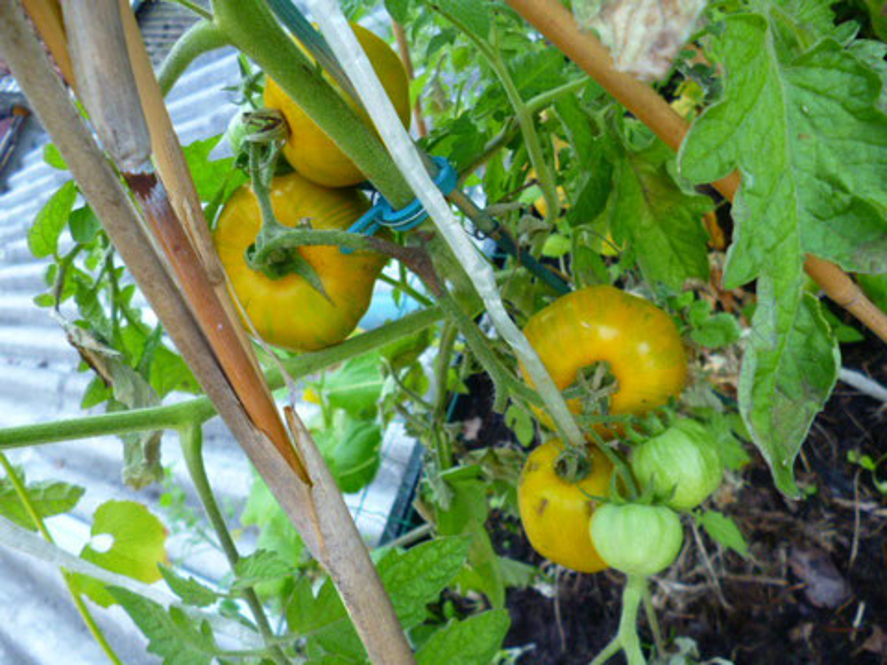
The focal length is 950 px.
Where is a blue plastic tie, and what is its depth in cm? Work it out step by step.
Position in the image: (405, 213)
Edges: (340, 248), (457, 174)
Size in the image = sqrt((457 - 340)**2 + (248 - 174)**2) = 138 px
Physical size ~ 4.8 cm
Distance from the camera = focal length * physical size / size in the image = 950 * 4.8 / 138 = 33.0 cm
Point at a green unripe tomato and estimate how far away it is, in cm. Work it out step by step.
Position in the image: (679, 464)
Edges: (632, 455), (723, 473)
Size in the image = sqrt((723 - 632)**2 + (473 - 455)**2) = 93 px
Physical size ~ 3.5 cm
Distance from the camera = focal length * physical size / size in the image = 950 * 3.5 / 93 = 35.8 cm
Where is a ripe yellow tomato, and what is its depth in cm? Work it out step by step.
Position in the image: (292, 292)
Edges: (274, 180), (331, 344)
Size in the image = sqrt((331 - 274)**2 + (344 - 180)**2) = 174 px
Physical size ~ 7.0 cm
Distance from the camera = focal length * physical size / size in the image = 950 * 7.0 / 174 = 38.2 cm
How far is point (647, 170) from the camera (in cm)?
39.0
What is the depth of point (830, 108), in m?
0.27
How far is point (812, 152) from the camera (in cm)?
26.5
